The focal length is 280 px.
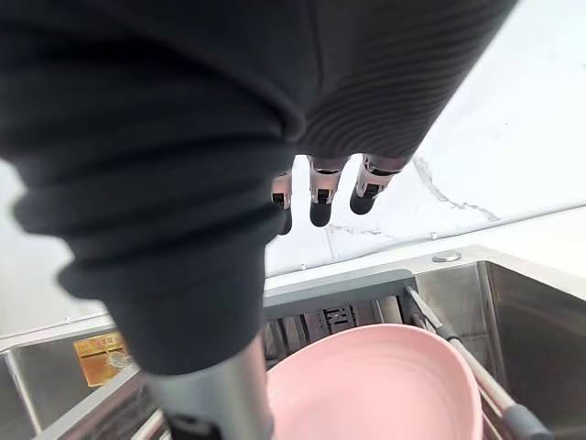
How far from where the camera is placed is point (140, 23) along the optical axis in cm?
4.1

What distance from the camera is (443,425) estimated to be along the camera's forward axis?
14.3cm

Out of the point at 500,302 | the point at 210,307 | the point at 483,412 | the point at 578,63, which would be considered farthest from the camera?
the point at 578,63

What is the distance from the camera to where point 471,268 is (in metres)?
0.28

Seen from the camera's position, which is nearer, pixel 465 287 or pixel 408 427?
pixel 408 427

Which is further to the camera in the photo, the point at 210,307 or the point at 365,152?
the point at 365,152

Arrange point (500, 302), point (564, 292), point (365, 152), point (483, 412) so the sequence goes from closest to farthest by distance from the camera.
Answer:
point (365, 152), point (483, 412), point (564, 292), point (500, 302)

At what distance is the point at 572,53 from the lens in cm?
36.9

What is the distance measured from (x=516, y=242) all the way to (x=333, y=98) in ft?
1.43

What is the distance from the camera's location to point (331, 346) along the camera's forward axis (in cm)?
25.8

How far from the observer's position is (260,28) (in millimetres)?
45

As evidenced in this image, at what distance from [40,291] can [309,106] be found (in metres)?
0.78

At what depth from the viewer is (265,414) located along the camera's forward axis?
0.08 metres

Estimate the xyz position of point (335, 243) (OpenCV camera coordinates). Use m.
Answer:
(0.084, 0.022, 0.469)

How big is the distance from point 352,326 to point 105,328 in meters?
0.40

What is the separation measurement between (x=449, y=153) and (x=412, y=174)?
0.06 m

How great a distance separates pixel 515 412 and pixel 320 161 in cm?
14.0

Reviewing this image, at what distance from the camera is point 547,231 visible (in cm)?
37.5

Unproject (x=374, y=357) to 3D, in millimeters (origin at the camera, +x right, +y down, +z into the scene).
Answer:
(71, 102, 222)

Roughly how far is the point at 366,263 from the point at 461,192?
0.18 m

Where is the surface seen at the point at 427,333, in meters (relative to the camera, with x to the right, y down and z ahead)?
(0.097, 0.071, 0.190)

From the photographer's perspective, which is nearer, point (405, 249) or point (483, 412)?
point (483, 412)

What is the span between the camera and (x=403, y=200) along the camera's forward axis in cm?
44.0
